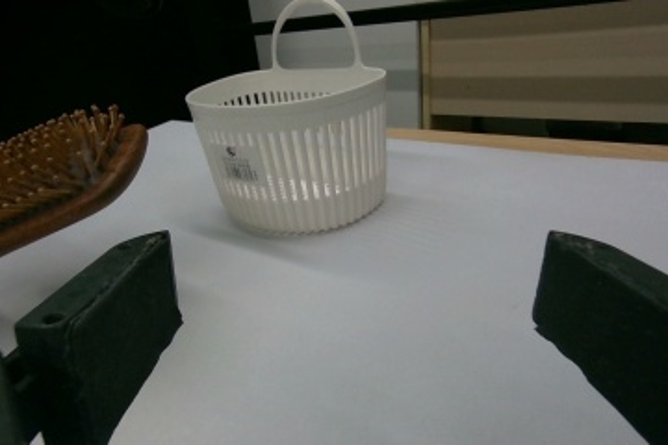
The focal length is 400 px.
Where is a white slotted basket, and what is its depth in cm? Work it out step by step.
Position in the image: (297, 158)
Endpoints: (204, 153), (384, 90)
Size in the image = √((384 − 204)² + (153 − 90)²) = 191 px
Actual size ≈ 14.2 cm
Distance from the camera = focal length × actual size ÷ size in the image = 400 × 14.2 ÷ 191 = 29.7 cm
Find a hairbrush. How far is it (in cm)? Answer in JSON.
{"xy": [28, 195], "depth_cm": 19.9}
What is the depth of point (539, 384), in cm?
17.2
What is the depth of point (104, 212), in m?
0.394
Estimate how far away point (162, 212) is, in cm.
37.6
